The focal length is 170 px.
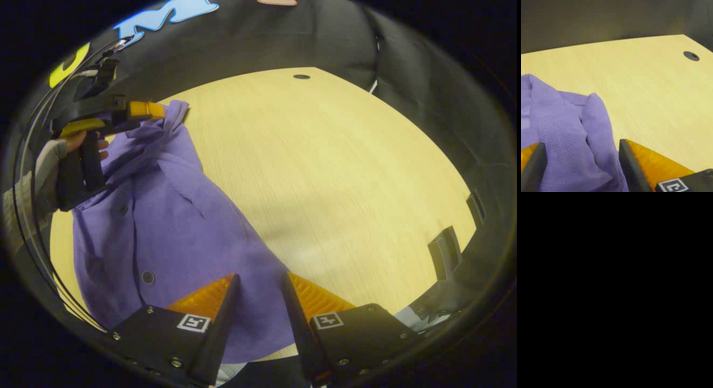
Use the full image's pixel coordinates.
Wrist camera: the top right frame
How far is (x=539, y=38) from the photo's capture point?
0.316m

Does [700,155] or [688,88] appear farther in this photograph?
[688,88]

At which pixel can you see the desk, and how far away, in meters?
(692, 102), 0.293 meters

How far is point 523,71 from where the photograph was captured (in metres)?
0.277

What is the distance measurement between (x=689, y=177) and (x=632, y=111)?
0.577ft

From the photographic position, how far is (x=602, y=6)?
31.8cm

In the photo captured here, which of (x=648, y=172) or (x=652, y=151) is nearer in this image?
(x=648, y=172)

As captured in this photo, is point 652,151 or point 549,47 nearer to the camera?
point 652,151

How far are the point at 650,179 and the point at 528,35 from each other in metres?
0.357

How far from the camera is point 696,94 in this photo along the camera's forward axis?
12.29 inches

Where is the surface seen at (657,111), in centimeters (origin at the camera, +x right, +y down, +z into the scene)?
(6.5, 2.9, 26.1)

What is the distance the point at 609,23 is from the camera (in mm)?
366

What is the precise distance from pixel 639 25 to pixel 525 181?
44.3 cm

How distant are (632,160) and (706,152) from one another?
6.78 inches

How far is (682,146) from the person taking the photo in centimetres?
22.3

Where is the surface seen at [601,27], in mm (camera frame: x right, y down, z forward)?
(-32, -184, 365)

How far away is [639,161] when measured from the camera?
11.4 cm

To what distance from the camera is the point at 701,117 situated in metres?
0.270

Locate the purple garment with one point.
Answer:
(559, 137)
